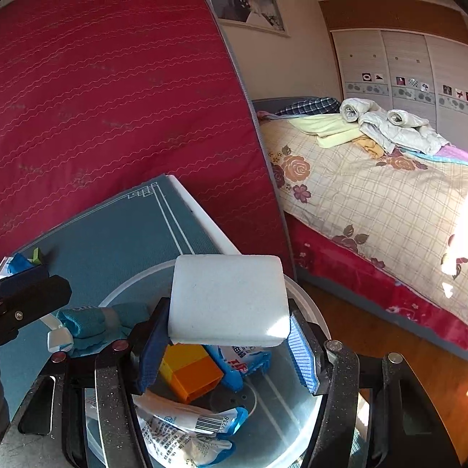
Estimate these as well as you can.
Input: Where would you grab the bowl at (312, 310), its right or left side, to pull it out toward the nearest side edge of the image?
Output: right
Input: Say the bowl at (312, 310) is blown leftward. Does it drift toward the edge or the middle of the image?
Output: the middle
